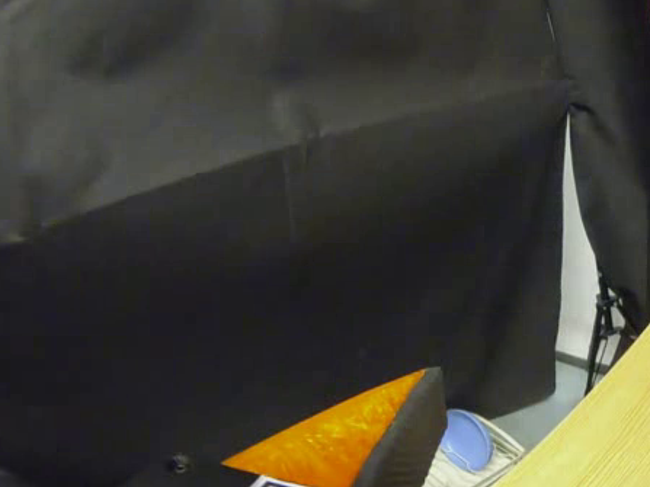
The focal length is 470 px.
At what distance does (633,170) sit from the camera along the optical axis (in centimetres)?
85.9

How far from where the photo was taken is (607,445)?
0.386 m

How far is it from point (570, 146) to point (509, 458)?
918 mm

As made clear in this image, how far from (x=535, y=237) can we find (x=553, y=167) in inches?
7.40

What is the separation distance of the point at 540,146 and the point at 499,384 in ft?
2.468

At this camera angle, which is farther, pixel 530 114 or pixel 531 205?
pixel 531 205

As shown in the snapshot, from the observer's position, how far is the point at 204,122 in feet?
1.621

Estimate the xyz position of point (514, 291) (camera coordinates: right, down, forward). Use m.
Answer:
(0.432, 0.134, 1.015)

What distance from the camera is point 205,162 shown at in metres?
0.498

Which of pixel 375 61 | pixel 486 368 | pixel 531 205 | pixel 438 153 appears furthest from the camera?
pixel 486 368

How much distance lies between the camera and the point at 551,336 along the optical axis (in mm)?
1175

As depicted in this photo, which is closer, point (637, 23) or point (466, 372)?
point (637, 23)

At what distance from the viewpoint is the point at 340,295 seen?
66.8 cm

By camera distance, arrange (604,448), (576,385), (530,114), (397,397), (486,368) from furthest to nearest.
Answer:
(576,385) → (486,368) → (530,114) → (604,448) → (397,397)

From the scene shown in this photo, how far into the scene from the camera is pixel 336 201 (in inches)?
24.03

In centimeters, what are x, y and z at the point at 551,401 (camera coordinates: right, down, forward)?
(64.6, 58.7, 125.7)

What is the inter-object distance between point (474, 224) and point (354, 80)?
38.7cm

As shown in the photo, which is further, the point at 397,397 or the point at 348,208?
the point at 348,208

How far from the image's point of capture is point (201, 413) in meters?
0.581

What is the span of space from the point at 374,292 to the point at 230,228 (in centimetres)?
27.7

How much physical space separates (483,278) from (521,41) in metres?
0.557

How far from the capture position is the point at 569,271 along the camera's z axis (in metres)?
1.104

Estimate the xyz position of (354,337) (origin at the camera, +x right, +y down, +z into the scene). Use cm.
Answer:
(3.7, 16.3, 71.4)
